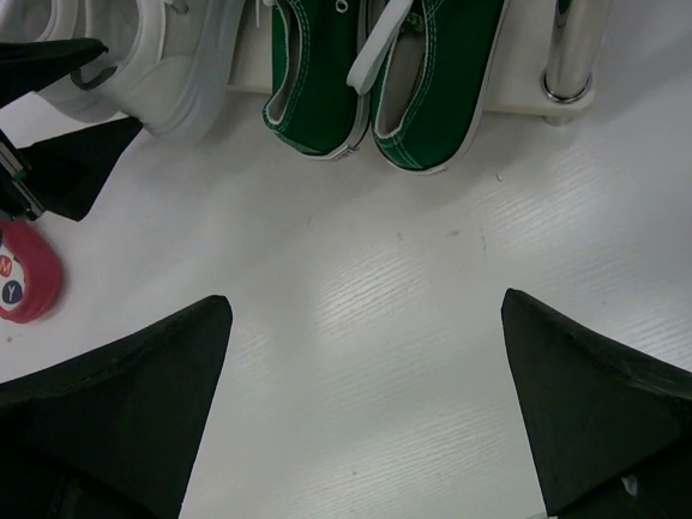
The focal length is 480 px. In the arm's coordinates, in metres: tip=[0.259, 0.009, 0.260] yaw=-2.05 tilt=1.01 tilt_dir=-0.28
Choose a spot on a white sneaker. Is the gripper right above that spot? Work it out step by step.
White sneaker: at (164, 10)
Going straight down, the gripper lands at: (465, 295)
Gap right in the picture: about -0.169 m
Gap up in the picture: about 0.186 m
Picture right, in the arm's axes = (cos(yaw), sin(yaw)) = (cos(-2.05), sin(-2.05)) = (-0.461, -0.887)
Picture up, in the arm's axes = (-sin(yaw), cos(yaw)) = (0.887, -0.461)
Move = gap right * picture right + gap up * picture up = -0.169 * (-0.461, -0.887) + 0.186 * (0.887, -0.461) = (0.243, 0.064) m
Goal = tip + move = (0.259, 0.009) + (0.243, 0.064) = (0.502, 0.073) m
Length of the move = sqrt(0.243^2 + 0.064^2) = 0.251 m
Lined up (within 0.02 m)? 0.251 >= 0.02, so no
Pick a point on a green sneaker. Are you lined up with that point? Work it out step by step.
Green sneaker: at (428, 52)
Going straight down, the gripper lands at: (465, 295)
Gap right in the picture: about -0.001 m
Gap up in the picture: about 0.140 m
Picture right, in the arm's axes = (cos(yaw), sin(yaw)) = (cos(-2.05), sin(-2.05)) = (-0.461, -0.887)
Picture up, in the arm's axes = (-sin(yaw), cos(yaw)) = (0.887, -0.461)
Move = gap right * picture right + gap up * picture up = -0.001 * (-0.461, -0.887) + 0.140 * (0.887, -0.461) = (0.125, -0.064) m
Goal = tip + move = (0.259, 0.009) + (0.125, -0.064) = (0.384, -0.055) m
Length of the move = sqrt(0.125^2 + (-0.064)^2) = 0.140 m
Lined up (within 0.02 m)? 0.140 >= 0.02, so no
